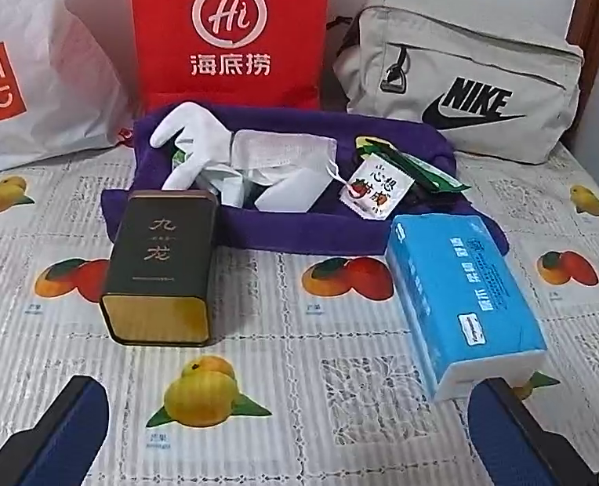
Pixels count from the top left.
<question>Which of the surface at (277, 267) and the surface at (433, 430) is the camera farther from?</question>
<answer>The surface at (277, 267) sits farther back.</answer>
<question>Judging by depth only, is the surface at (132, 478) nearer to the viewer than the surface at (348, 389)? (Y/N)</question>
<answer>Y</answer>
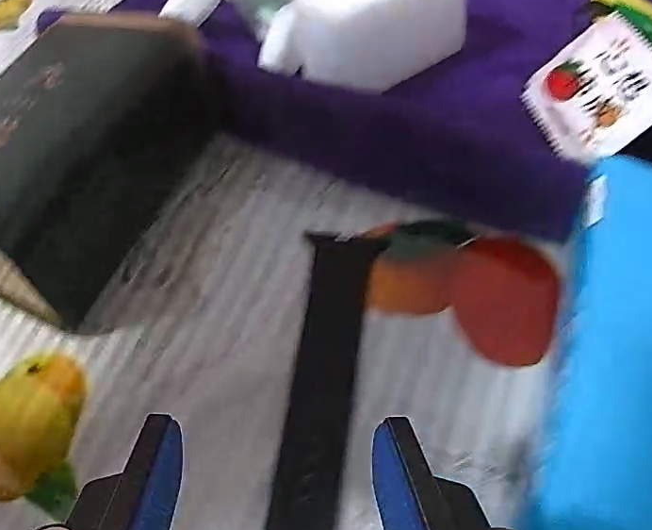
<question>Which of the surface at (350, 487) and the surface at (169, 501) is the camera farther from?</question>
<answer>The surface at (350, 487) sits farther back.</answer>
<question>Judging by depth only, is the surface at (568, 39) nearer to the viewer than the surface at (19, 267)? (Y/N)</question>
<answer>N</answer>
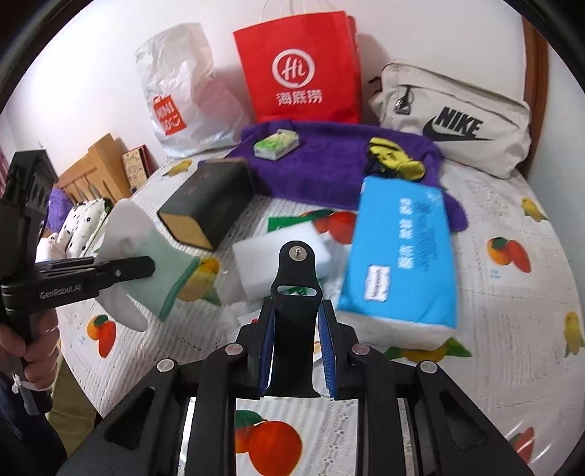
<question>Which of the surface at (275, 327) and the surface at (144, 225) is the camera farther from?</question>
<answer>The surface at (144, 225) sits farther back.</answer>
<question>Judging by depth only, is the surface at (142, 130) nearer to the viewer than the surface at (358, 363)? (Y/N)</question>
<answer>N</answer>
